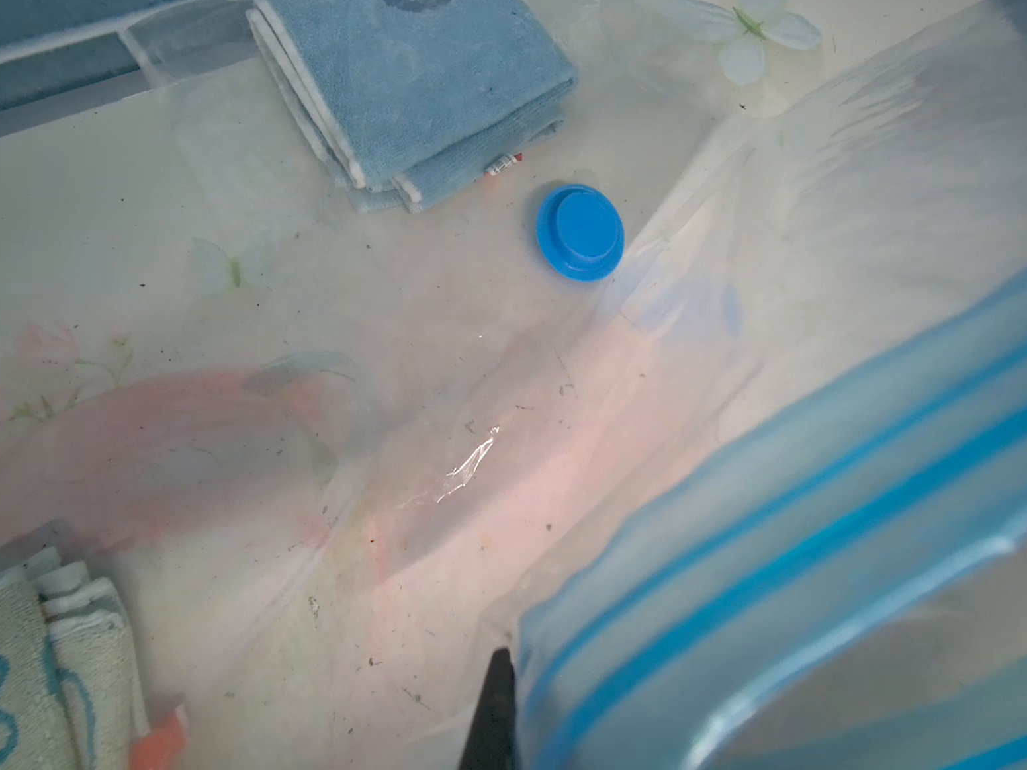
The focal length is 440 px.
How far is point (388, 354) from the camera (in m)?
0.23
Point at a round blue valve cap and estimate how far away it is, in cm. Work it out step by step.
Location: (580, 225)
Edge pixels: (580, 184), (580, 280)
Size in the image = 280 − 184 = 96 px
Actual size ≈ 5.2 cm
Depth = focal length × actual size / size in the image = 440 × 5.2 / 96 = 23.8 cm
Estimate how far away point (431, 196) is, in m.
0.25
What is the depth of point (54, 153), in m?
0.23
